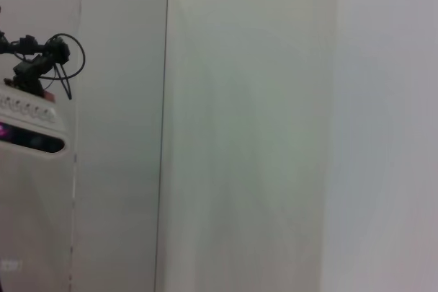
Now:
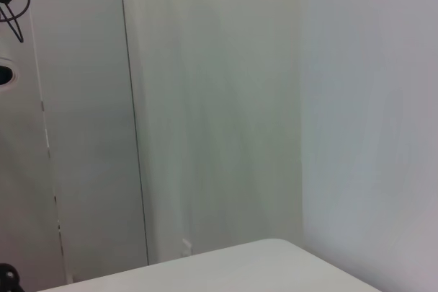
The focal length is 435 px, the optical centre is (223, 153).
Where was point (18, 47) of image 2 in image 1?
[63, 101]
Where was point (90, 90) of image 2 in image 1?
[123, 147]
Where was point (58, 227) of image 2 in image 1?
[70, 278]
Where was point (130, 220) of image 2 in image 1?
[140, 280]
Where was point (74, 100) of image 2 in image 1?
[106, 155]
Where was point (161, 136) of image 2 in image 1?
[183, 200]
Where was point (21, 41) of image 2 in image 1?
[70, 98]
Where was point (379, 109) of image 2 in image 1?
[402, 207]
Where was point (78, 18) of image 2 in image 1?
[123, 81]
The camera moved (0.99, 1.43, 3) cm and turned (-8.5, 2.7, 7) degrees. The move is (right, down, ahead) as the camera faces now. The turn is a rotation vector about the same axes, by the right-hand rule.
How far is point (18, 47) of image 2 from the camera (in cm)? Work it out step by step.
In image 1: (63, 101)
Lens distortion: small
Without the rotation = (63, 101) rotated by (8.5, -2.7, -7) degrees = (25, 55)
Parallax in y = 55 − 47 = 8 px, too small to triangulate
Estimated depth ≈ 142.1 cm
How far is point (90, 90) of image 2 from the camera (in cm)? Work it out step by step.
In image 1: (123, 147)
Lens distortion: small
Without the rotation = (123, 147) rotated by (8.5, -2.7, -7) degrees = (96, 95)
Parallax in x = 96 − 90 = 6 px, too small to triangulate
Estimated depth ≈ 153.0 cm
